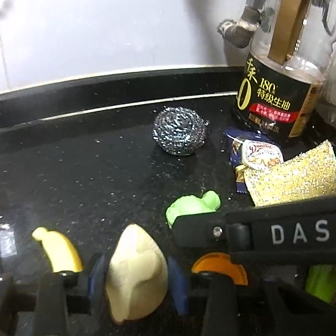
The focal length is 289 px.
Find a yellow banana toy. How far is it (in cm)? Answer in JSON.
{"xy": [58, 250], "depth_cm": 20.1}
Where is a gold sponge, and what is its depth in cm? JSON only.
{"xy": [292, 174], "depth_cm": 25.2}
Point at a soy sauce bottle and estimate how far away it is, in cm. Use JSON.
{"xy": [283, 57], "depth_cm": 25.6}
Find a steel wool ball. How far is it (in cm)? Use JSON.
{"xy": [179, 130], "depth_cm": 28.3}
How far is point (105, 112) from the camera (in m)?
0.355
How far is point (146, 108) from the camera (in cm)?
36.6
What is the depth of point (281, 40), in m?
0.245
